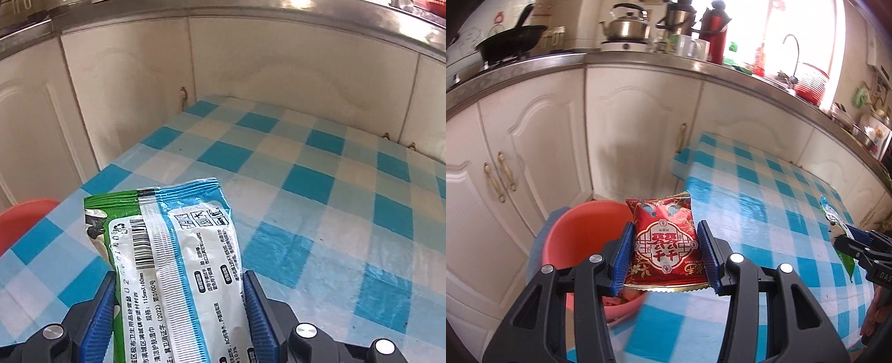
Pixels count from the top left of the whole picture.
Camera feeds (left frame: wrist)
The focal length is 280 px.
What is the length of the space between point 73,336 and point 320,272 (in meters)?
0.206

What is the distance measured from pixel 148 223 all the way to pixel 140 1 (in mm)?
496

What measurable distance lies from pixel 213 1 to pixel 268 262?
1.334ft

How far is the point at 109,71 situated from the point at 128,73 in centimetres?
6.6

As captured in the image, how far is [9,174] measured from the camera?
1.928 ft

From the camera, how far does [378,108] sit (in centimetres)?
40.2

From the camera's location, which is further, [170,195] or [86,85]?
[86,85]

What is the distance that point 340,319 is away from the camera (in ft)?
0.609

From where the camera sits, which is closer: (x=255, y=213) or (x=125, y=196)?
(x=125, y=196)

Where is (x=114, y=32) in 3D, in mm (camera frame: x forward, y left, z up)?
(532, 232, 347)

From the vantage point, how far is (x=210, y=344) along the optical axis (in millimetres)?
92

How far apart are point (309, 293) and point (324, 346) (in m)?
0.151

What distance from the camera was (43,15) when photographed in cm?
76.1

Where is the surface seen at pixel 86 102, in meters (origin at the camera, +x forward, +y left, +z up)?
(0.722, 0.392, 0.241)

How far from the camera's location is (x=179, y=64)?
1.726ft

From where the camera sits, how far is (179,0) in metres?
0.413

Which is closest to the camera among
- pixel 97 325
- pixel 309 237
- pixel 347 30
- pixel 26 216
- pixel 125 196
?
pixel 97 325

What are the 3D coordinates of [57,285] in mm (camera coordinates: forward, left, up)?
(201, 145, -90)

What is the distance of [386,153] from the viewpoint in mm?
383

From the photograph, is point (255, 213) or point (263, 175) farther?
point (263, 175)

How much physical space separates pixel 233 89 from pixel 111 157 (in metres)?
0.492

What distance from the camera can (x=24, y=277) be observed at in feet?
0.663

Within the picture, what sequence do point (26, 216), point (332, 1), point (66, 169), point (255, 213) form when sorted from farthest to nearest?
point (66, 169), point (26, 216), point (332, 1), point (255, 213)
